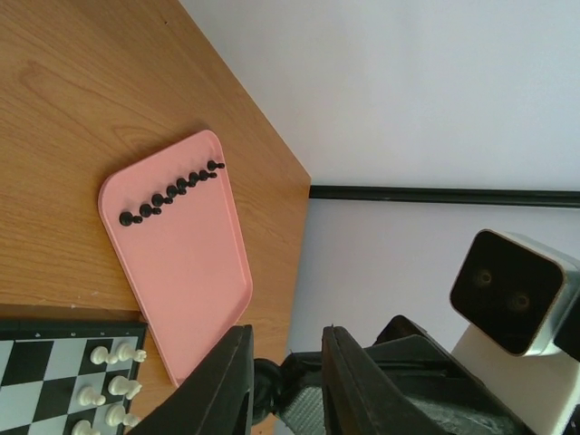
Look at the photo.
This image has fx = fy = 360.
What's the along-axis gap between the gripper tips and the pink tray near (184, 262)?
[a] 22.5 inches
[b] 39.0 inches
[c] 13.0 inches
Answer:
c
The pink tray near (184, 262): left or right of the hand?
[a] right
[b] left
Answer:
b
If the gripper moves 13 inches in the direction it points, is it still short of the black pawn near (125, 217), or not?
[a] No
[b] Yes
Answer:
a
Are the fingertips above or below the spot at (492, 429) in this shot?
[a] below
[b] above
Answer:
b
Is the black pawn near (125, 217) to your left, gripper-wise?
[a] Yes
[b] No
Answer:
a
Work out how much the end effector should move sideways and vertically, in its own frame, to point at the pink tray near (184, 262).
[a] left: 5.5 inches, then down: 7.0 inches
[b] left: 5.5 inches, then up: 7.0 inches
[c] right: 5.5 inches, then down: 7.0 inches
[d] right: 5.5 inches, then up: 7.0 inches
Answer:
a
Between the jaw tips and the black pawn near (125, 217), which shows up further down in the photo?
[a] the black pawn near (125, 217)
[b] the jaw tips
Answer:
b
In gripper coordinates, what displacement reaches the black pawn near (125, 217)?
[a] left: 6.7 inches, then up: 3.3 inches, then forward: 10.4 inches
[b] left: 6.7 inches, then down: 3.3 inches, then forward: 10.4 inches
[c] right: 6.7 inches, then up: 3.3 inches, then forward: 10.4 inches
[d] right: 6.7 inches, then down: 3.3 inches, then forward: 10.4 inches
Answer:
b
